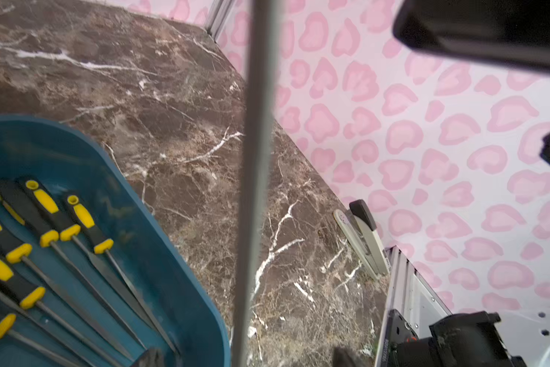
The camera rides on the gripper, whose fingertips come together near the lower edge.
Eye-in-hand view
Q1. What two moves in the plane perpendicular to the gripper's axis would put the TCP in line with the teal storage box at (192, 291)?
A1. 1.8 inches to the left, then 2.1 inches down

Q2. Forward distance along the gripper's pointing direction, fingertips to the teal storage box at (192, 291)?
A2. 3.8 inches

